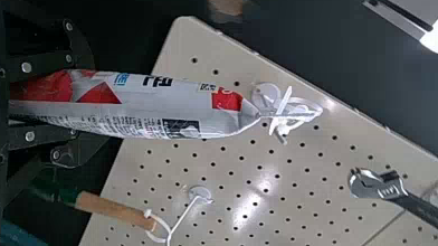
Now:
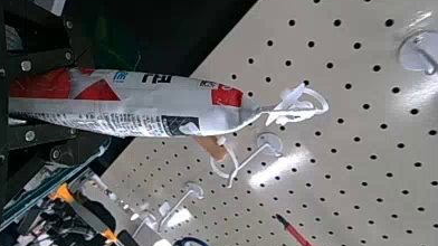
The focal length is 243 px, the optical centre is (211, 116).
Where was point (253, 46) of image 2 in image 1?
hidden
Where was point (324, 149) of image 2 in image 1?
[241, 183]
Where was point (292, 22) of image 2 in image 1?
hidden
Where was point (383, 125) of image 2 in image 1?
[271, 151]
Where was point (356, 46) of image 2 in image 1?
hidden
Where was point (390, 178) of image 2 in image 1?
[296, 187]
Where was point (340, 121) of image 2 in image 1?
[242, 158]
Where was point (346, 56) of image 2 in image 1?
hidden
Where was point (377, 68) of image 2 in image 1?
hidden
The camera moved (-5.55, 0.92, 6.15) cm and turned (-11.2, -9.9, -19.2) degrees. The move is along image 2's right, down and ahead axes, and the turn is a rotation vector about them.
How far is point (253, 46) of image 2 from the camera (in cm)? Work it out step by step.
Match in image 1: hidden, so can't triangulate
Depth ≈ 26.6 cm
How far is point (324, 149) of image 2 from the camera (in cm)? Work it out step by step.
Match in image 1: (241, 183)
Lens distortion: small
Without the rotation = (241, 183) rotated by (11.2, 9.9, 19.2) degrees = (266, 149)
Shift in x = 266 - 324 = -58 px
Pixels from centre = 266 - 211 = 55 px
Depth = (focal length × move right - pixels from centre × move ahead) / shift = (243 × (-5.55) - 55 × 6.15) / (-58) = (-1348.65 - 338.25) / (-58) = -1686.9 / (-58) = 29.1 cm
